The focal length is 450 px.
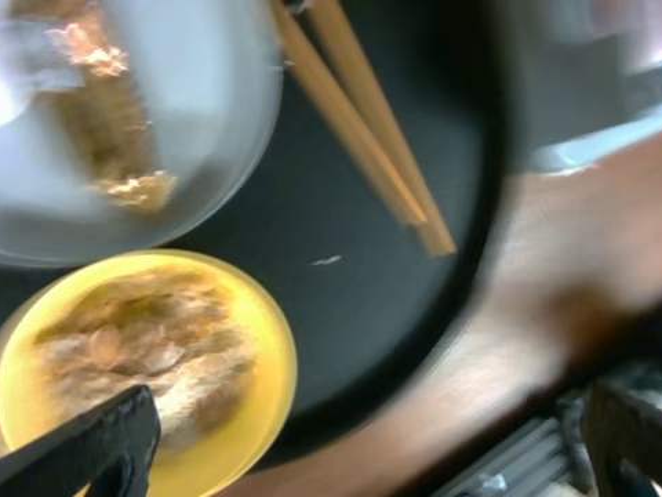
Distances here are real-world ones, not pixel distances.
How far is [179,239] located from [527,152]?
233 millimetres

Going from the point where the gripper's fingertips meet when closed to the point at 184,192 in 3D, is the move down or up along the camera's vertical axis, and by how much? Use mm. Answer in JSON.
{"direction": "up", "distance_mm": 63}

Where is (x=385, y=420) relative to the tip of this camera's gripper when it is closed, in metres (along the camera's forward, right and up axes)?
(0.210, 0.029, -0.084)

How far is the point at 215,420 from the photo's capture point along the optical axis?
0.244 metres

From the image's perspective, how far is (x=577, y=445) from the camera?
1.087 feet

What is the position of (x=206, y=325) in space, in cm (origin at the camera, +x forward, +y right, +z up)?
(24.1, -6.4, -4.0)

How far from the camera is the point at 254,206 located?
25.9 cm

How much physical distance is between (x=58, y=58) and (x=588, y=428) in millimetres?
246

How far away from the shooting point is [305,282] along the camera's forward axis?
27.3cm

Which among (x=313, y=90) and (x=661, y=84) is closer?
(x=313, y=90)

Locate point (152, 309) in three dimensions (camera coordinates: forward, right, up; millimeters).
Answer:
(229, -87, -30)

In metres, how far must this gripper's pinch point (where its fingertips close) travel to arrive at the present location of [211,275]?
0.154

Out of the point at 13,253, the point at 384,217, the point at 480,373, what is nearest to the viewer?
the point at 13,253

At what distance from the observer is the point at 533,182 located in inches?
12.77

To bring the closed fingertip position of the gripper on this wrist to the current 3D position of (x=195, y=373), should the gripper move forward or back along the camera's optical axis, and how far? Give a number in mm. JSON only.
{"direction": "forward", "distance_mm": 146}

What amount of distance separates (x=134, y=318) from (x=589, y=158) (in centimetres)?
30.1

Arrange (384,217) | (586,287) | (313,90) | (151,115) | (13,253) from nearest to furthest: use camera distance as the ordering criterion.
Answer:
(13,253) → (151,115) → (313,90) → (384,217) → (586,287)

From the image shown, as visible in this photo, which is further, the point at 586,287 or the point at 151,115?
the point at 586,287

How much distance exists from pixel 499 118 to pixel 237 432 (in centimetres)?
25.4

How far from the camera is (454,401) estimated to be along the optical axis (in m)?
0.321

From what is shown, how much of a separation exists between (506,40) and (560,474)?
12.78 inches

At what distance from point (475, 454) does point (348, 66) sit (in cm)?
29.2

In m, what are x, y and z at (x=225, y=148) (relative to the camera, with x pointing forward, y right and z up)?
(0.246, -0.056, 0.053)

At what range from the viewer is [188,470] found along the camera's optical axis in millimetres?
232

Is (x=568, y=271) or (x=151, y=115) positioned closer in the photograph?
(x=151, y=115)

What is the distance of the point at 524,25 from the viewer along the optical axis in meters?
0.269

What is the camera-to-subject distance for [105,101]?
0.715 ft
